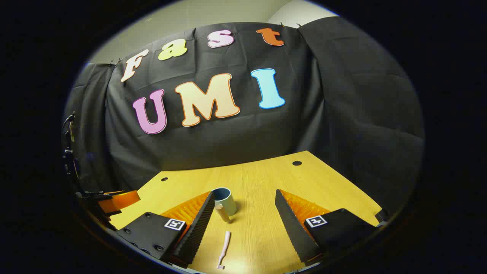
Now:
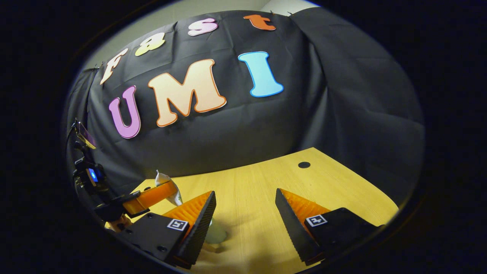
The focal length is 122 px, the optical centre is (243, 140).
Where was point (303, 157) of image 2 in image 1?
[298, 158]
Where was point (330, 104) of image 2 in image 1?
[324, 115]
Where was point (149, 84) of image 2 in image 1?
[176, 90]
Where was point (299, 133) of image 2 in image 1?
[296, 138]
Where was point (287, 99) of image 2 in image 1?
[288, 111]
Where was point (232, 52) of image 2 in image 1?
[246, 68]
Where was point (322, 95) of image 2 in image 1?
[318, 106]
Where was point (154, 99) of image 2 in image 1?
[181, 103]
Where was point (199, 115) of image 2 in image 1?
[217, 119]
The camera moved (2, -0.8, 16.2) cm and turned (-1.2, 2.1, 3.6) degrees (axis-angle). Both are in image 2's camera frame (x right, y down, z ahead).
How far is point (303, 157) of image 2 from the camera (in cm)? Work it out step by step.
In image 1: (298, 158)
Lens distortion: too large to triangulate
Estimated depth ≈ 52.4 cm
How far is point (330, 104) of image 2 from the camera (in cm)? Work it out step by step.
In image 1: (324, 115)
Lens distortion: too large to triangulate
Estimated depth ≈ 56.0 cm
